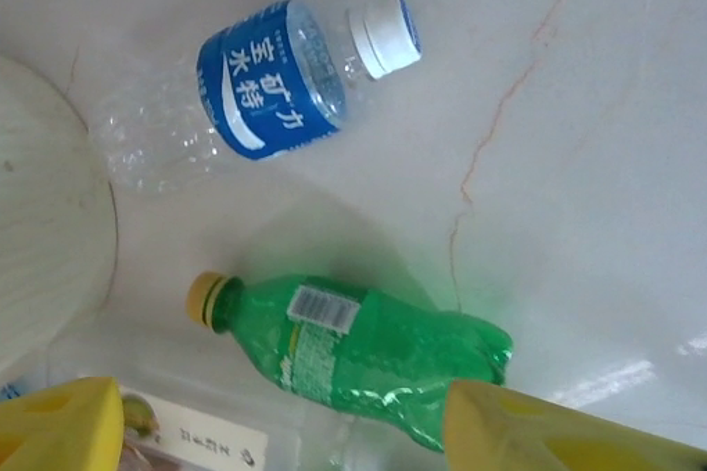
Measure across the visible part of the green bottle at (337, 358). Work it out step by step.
Real size ~ 5.7 cm
Edges: (319, 403), (366, 289)
Apparent size = sqrt((366 - 319)**2 + (403 - 289)**2) = 123 px
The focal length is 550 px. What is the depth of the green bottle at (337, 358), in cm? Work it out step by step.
Depth = focal length * real size / apparent size = 550 * 5.7 / 123 = 25.5 cm
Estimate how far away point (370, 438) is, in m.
0.31
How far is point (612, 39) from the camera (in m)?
0.22
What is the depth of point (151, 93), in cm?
31.9
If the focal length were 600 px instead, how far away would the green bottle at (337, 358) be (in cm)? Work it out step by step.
Depth = focal length * real size / apparent size = 600 * 5.7 / 123 = 27.8 cm
